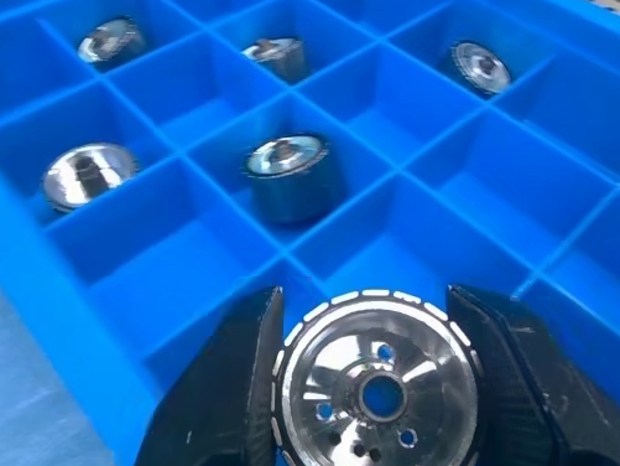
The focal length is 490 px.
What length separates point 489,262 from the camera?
0.159m

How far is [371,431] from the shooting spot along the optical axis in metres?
0.083

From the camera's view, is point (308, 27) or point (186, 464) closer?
point (186, 464)

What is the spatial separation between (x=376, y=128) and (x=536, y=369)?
17.8 centimetres

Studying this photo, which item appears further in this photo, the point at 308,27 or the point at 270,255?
the point at 308,27

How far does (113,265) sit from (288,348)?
113mm

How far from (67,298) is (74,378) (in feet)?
0.067

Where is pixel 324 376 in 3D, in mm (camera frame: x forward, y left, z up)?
(87, -3, -26)

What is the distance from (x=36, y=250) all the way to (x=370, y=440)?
96 mm

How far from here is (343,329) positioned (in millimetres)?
90

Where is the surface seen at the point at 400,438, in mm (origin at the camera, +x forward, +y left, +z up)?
(82, -16, -36)

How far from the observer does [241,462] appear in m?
0.060

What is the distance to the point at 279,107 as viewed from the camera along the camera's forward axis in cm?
19.6

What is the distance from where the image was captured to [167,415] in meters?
0.065

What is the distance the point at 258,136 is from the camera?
194mm

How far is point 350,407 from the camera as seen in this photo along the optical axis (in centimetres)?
8.5

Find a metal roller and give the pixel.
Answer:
(375, 398)

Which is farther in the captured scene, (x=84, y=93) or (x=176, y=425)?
(x=84, y=93)
